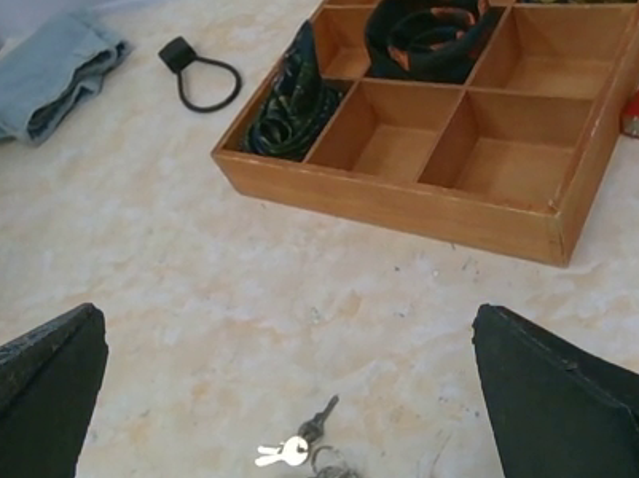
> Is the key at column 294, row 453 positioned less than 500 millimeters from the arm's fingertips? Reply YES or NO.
YES.
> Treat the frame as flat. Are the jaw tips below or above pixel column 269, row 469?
Above.
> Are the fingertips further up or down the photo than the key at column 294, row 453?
Up.
